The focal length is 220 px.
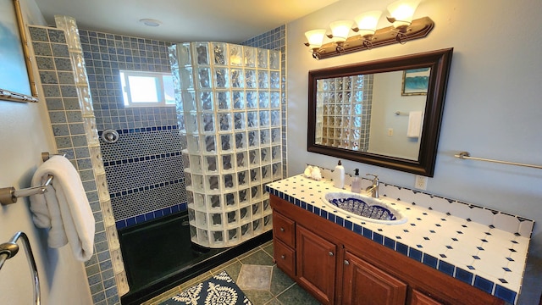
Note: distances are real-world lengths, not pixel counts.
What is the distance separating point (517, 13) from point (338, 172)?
4.13 ft

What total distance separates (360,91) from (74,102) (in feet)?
6.25

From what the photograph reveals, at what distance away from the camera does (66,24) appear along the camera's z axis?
4.54 ft

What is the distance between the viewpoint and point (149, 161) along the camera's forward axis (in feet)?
9.20

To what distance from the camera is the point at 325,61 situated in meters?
1.89

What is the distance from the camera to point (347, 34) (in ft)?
5.31

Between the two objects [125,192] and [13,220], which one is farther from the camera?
[125,192]

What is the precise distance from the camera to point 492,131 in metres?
1.16

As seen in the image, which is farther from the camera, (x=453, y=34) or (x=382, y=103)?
(x=382, y=103)

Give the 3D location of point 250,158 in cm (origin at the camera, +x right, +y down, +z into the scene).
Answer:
(-21, 6, 225)

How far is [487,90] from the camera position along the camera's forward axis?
1.16 m

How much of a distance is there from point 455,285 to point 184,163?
2137 millimetres

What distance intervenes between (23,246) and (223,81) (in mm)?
1607

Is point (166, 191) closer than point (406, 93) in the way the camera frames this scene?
No

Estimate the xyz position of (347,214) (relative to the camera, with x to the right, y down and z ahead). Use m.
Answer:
(0.48, 0.39, 1.39)

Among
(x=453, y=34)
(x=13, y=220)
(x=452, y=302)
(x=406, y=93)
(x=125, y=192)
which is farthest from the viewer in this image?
(x=125, y=192)

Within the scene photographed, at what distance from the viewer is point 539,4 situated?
3.27ft

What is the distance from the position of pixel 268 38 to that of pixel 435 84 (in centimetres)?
169

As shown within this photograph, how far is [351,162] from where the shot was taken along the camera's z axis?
1839mm

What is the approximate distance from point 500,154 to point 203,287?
2216 mm

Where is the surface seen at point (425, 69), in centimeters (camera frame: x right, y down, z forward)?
(94, -51, 134)

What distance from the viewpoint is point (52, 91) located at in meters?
1.26

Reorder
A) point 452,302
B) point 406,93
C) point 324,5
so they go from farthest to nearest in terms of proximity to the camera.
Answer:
point 324,5 → point 406,93 → point 452,302
